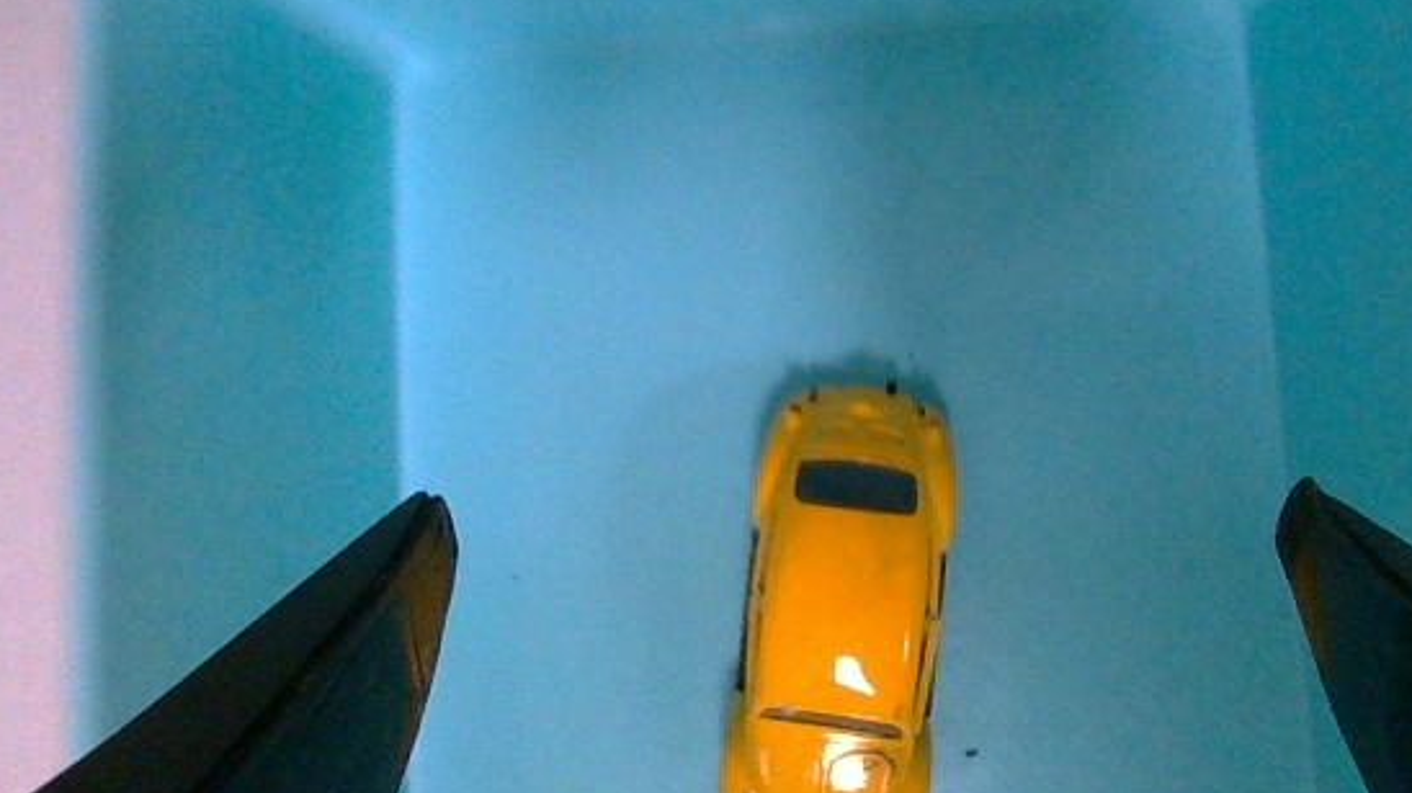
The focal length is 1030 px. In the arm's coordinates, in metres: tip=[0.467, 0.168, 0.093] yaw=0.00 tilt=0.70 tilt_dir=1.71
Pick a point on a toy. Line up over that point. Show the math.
Toy: at (825, 773)
Spot straight below the gripper: (854, 478)
Offset right in the image ≈ -0.006 m
Offset up in the image ≈ -0.061 m
Image right, in the arm's axes = (cos(yaw), sin(yaw)) = (cos(0.00), sin(0.00)) = (1.000, 0.000)
Image up, in the arm's axes = (-sin(yaw), cos(yaw)) = (0.000, 1.000)
Move = offset right × image right + offset up × image up = -0.006 × (1.000, 0.000) + (-0.061) × (0.000, 1.000) = (-0.006, -0.061) m
New position = tip + move = (0.467, 0.168) + (-0.006, -0.061) = (0.461, 0.107) m
Distance to move = √((-0.006)² + (-0.061)²) = 0.061 m
Already lined up (within 0.02 m)? 0.061 ≥ 0.02, so no
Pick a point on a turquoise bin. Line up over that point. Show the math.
Turquoise bin: at (1101, 96)
Spot straight below the gripper: (854, 478)
Offset right in the image ≈ 0.062 m
Offset up in the image ≈ 0.097 m
Image right, in the arm's axes = (cos(yaw), sin(yaw)) = (cos(0.00), sin(0.00)) = (1.000, 0.000)
Image up, in the arm's axes = (-sin(yaw), cos(yaw)) = (0.000, 1.000)
Move = offset right × image right + offset up × image up = 0.062 × (1.000, 0.000) + 0.097 × (0.000, 1.000) = (0.062, 0.097) m
New position = tip + move = (0.467, 0.168) + (0.062, 0.097) = (0.529, 0.265) m
Distance to move = √(0.062² + 0.097²) = 0.115 m
Already lined up (within 0.02 m)? 0.115 ≥ 0.02, so no
